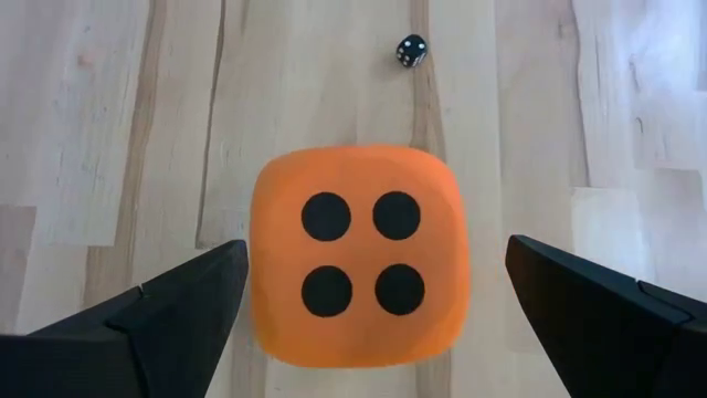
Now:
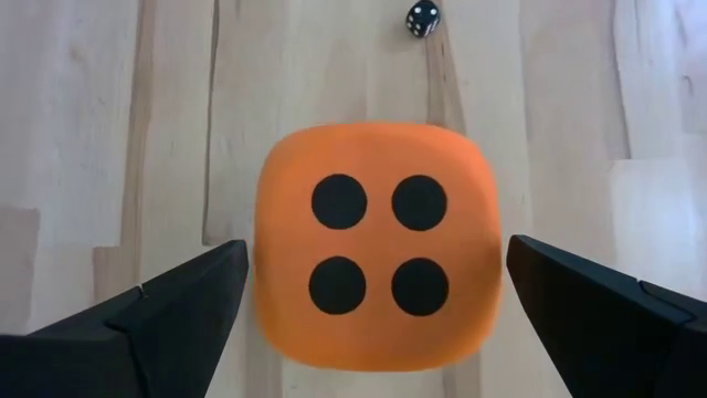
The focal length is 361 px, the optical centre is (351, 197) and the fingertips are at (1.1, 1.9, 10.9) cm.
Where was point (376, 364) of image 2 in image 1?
[361, 360]
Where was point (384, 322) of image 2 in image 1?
[369, 322]
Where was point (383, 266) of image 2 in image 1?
[367, 271]
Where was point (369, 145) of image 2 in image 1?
[355, 166]
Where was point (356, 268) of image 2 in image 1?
[343, 274]
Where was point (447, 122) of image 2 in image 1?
[429, 144]
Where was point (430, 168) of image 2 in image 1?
[406, 186]
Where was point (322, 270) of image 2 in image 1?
[312, 277]
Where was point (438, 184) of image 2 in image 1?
[412, 199]
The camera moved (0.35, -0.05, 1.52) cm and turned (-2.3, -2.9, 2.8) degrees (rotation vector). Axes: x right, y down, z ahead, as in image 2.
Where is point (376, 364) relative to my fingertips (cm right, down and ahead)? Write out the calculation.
Same point in image 1: (361, 360)
Lens distortion: small
Corrected for the turn = (361, 360) rotated by (2.3, 2.9, -2.8) degrees = (386, 342)
Parallax in y = 342 - 364 = -22 px
Pixels from centre = 342 - 197 = 145 px
Depth = (focal length × move down - pixels from centre × move ahead) / parallax = (361 × (-0.05) - 145 × 1.52) / (-22) = (-18.05 - 220.4) / (-22) = -238.45 / (-22) = 10.8 cm
Right of the camera = (x - centre x) × depth / focal length = (376 - 351) × 10.8 / 361 = 0.7 cm
Down from the camera = (y - centre y) × depth / focal length = (364 - 197) × 10.8 / 361 = 5.0 cm
Offset = (right, down, depth) - fingertips = (0.7, 5.0, 10.8) - (1.1, 1.9, 10.9) = (-0.4, 3.1, -0.1) cm
Would closing now pinch that exact spot? no
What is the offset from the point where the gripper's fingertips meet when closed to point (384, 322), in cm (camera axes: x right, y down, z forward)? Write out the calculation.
Same point in image 1: (369, 322)
Lens distortion: small
Corrected for the turn = (369, 322) rotated by (2.3, 2.9, -2.8) degrees = (393, 305)
Parallax in y = 305 - 322 = -17 px
Pixels from centre = 305 - 197 = 108 px
Depth = (focal length × move down - pixels from centre × move ahead) / parallax = (361 × (-0.05) - 108 × 1.52) / (-17) = (-18.05 - 164.16) / (-17) = -182.21 / (-17) = 10.7 cm
Right of the camera = (x - centre x) × depth / focal length = (384 - 351) × 10.7 / 361 = 1.0 cm
Down from the camera = (y - centre y) × depth / focal length = (322 - 197) × 10.7 / 361 = 3.7 cm
Offset = (right, down, depth) - fingertips = (1.0, 3.7, 10.7) - (1.1, 1.9, 10.9) = (-0.1, 1.8, -0.2) cm
Would closing now pinch that exact spot? maybe
